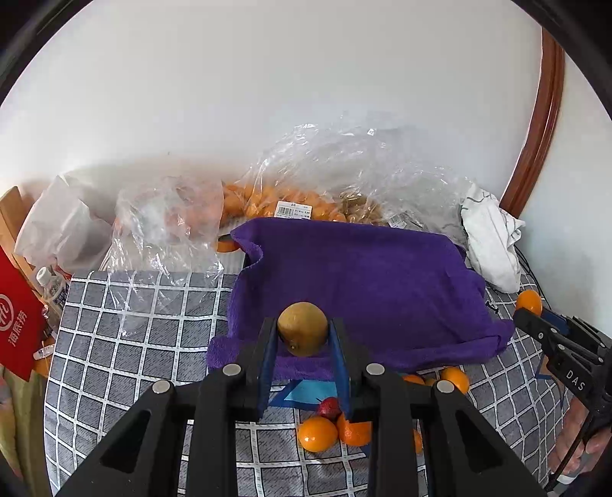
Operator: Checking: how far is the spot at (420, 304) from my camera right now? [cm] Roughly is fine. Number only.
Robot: 29
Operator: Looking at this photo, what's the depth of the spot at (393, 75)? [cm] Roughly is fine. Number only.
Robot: 30
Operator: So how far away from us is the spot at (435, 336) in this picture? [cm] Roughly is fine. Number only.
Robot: 25
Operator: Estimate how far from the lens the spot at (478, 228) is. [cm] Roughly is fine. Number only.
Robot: 36
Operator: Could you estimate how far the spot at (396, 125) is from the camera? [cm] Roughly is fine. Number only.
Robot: 36
